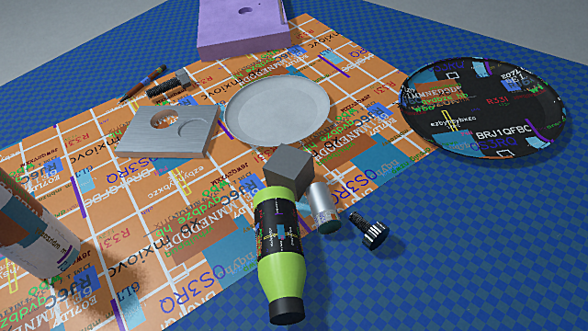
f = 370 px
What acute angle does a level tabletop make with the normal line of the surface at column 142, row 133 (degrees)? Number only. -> 90
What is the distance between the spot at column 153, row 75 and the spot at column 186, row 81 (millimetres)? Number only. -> 73
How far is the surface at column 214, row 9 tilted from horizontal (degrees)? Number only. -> 0
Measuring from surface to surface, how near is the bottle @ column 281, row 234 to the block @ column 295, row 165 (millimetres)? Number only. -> 6
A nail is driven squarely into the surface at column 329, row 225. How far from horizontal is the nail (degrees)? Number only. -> 1
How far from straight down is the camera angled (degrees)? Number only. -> 41
